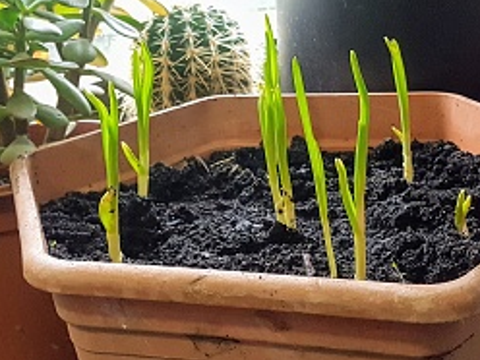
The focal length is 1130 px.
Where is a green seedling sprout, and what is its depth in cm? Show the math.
Position in the image: (359, 177)
Opposite edges: (357, 55), (359, 279)
Size in the image = sqrt((359 - 357)^2 + (279 - 55)^2) = 224 px
Real size: about 10.6 cm
Depth = focal length * real size / size in the image = 1130 * 10.6 / 224 = 53.5 cm
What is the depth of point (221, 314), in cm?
50.0
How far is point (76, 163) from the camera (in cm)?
67.5
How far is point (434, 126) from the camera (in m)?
0.724
